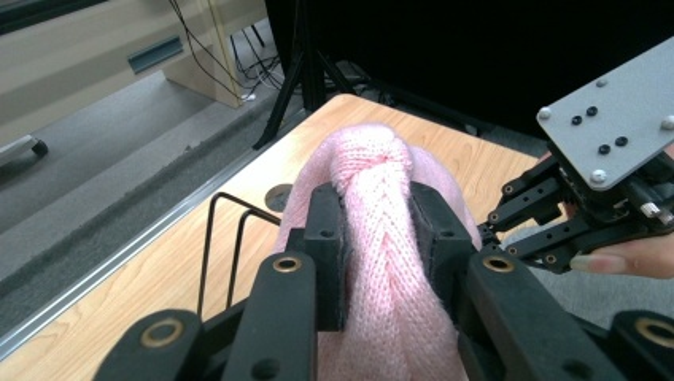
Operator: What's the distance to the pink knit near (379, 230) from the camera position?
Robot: 0.084 metres from the camera.
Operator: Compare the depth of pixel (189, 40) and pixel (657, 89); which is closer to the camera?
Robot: Pixel (657, 89).
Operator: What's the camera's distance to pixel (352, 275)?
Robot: 0.082 metres.
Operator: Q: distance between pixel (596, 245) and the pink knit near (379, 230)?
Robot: ~0.178 metres
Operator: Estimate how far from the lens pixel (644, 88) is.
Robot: It's 0.155 metres away.
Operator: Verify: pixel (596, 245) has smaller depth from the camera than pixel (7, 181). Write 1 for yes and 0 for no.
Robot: 1
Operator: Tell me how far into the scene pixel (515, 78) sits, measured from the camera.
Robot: It's 1.146 metres away.
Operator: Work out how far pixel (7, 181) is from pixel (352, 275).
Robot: Roughly 1.829 metres in a straight line.
